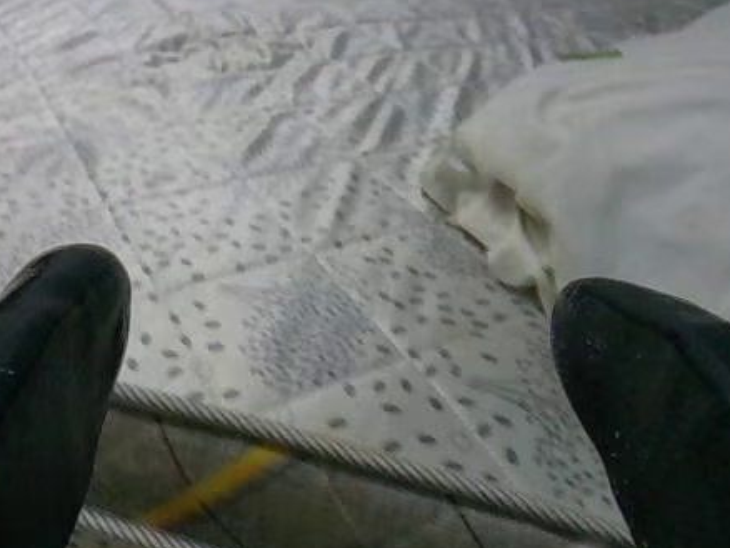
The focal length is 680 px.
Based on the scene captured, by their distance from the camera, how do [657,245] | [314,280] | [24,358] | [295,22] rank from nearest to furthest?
[24,358] → [657,245] → [314,280] → [295,22]

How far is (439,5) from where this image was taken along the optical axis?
2.972 feet

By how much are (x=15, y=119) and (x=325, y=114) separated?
10.34 inches

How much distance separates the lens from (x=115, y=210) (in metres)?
0.443

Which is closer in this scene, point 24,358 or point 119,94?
point 24,358

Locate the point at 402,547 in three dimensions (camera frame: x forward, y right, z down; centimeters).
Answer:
(31.1, 1.6, 12.3)

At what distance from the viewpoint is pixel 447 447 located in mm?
326

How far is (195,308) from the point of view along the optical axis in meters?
0.376

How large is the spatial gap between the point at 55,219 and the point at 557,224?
0.312 meters

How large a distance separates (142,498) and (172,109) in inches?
14.30

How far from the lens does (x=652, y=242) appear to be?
13.58 inches

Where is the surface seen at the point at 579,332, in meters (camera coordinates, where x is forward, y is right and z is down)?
(0.098, 0.030, 0.008)

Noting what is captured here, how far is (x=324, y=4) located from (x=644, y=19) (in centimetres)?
45.3

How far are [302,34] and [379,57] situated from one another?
0.330 feet

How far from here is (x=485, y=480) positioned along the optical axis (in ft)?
1.034

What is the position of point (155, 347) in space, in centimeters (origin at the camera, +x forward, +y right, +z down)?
(34.9, -11.0, 3.9)

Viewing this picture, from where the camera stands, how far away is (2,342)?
66 mm

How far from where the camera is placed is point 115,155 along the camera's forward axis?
0.501m

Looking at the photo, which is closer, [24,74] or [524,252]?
[524,252]

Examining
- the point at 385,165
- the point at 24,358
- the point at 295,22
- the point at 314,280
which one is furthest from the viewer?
the point at 295,22

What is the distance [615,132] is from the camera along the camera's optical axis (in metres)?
0.371

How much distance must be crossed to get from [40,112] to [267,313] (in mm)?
318
